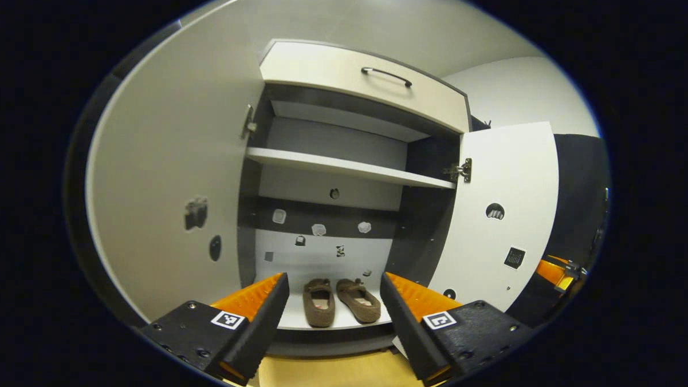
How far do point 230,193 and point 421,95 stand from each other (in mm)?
440

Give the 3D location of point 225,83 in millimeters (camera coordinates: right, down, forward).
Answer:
(-124, -134, 131)

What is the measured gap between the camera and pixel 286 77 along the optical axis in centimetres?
27.2

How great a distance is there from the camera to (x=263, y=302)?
3.48 inches

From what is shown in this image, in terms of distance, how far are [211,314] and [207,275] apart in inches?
4.72

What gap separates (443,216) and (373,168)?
0.789 feet

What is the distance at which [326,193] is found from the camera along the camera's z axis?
22.25 inches

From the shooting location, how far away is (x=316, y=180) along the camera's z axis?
0.55 meters

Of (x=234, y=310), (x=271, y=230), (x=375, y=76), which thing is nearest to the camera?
(x=234, y=310)

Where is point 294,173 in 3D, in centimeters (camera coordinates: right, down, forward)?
(-14.8, -6.8, 53.4)

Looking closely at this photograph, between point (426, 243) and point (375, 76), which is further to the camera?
point (426, 243)

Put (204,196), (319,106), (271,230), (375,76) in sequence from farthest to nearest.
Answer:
(271,230), (319,106), (375,76), (204,196)

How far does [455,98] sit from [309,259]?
0.71 metres

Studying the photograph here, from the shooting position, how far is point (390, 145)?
0.62 meters

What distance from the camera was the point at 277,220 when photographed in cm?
53.1

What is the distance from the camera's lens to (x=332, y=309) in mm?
333

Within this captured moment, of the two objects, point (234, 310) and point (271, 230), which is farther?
point (271, 230)

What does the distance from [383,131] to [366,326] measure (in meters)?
0.65

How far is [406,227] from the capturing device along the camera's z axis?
56.6 cm

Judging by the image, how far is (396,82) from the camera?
12.79 inches

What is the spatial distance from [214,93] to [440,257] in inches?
21.10

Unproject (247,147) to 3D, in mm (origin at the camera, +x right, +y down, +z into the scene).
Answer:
(-168, -91, 280)

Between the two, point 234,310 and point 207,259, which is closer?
point 234,310
